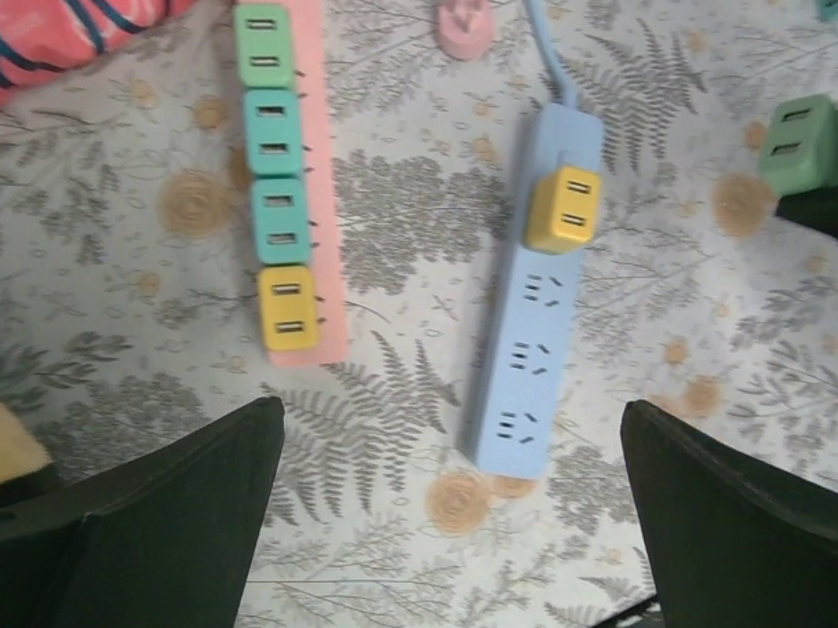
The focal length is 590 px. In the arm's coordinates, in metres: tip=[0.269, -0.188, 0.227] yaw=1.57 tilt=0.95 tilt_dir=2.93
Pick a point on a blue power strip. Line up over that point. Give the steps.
Blue power strip: pixel (532, 342)
Where the gripper would land: (355, 379)
Gap right in the image: about 0.102 m
Gap up in the image: about 0.023 m
Image right, in the arm's axes = (cos(yaw), sin(yaw)) = (cos(1.57), sin(1.57)) = (0.001, 1.000)
Image up, in the arm's axes = (-sin(yaw), cos(yaw)) = (-1.000, 0.001)
Move = gap right * image right + gap up * image up = 0.102 * (0.001, 1.000) + 0.023 * (-1.000, 0.001) = (-0.023, 0.102) m
New position = tip + move = (0.269, -0.188) + (-0.023, 0.102) = (0.246, -0.086) m
Length of the move = sqrt((-0.023)^2 + 0.102^2) = 0.105 m
Already lined up (within 0.02 m)? 0.105 >= 0.02, so no
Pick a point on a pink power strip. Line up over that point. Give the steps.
Pink power strip: pixel (323, 230)
Where the gripper would land: (355, 379)
Gap right in the image: about -0.022 m
Gap up in the image: about 0.084 m
Image right, in the arm's axes = (cos(yaw), sin(yaw)) = (cos(1.57), sin(1.57)) = (0.001, 1.000)
Image up, in the arm's axes = (-sin(yaw), cos(yaw)) = (-1.000, 0.001)
Move = gap right * image right + gap up * image up = -0.022 * (0.001, 1.000) + 0.084 * (-1.000, 0.001) = (-0.084, -0.022) m
New position = tip + move = (0.269, -0.188) + (-0.084, -0.022) = (0.185, -0.210) m
Length of the move = sqrt((-0.084)^2 + (-0.022)^2) = 0.087 m
Already lined up (within 0.02 m)? 0.087 >= 0.02, so no
